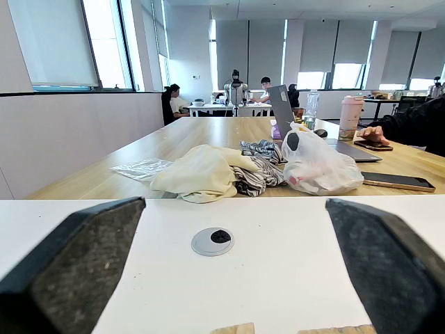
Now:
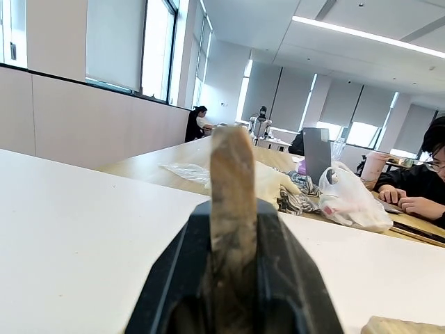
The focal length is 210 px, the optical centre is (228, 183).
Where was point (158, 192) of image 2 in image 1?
hidden
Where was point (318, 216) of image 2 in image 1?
[285, 188]
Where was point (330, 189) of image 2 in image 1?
[293, 156]
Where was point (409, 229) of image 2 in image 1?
[387, 178]
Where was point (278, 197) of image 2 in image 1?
[234, 181]
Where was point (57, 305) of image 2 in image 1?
out of view
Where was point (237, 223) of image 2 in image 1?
moved
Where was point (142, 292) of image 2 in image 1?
out of view
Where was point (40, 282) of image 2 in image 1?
out of view
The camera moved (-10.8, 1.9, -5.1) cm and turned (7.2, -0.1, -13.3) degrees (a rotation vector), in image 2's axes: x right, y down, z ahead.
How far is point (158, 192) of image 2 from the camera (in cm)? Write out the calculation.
In image 1: hidden, so can't triangulate
Depth by eye ~ 39.8 cm
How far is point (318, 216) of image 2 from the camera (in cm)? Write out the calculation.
In image 1: (285, 188)
Lens distortion: small
With the camera's turn undone = (285, 188) rotated by (-7.2, 0.1, 13.3) degrees = (280, 228)
Shift in x = 280 - 318 = -38 px
Pixels from centre = 280 - 228 = 52 px
Depth = (focal length * move right - pixels from centre * move ahead) / shift = (210 * (-10.8) - 52 * (-5.1)) / (-38) = (-2268 - (-265.2)) / (-38) = -2002.8 / (-38) = 52.7 cm
